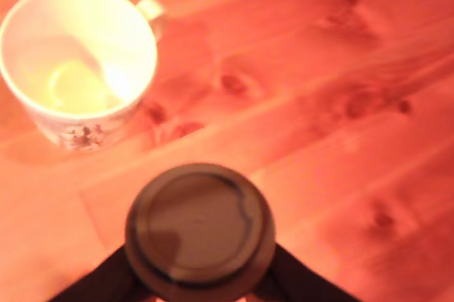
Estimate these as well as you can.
Q1. Who is nearer to the camera, the coffee cup or the dark coffee capsule?
A1. dark coffee capsule

Q2. I'd like to know the width of the dark coffee capsule. Report lengths in cm. Leave out the unit.
A2. 3.5

